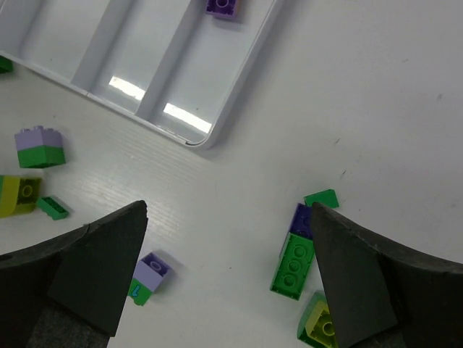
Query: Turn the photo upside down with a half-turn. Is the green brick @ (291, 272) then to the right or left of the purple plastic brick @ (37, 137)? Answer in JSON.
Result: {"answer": "left"}
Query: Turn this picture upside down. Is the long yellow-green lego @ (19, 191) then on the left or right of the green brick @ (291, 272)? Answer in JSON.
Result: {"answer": "right"}
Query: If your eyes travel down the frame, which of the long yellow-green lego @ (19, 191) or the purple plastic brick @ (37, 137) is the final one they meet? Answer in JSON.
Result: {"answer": "the long yellow-green lego"}
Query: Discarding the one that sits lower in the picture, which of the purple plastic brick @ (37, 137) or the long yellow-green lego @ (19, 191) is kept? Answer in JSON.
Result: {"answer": "the purple plastic brick"}
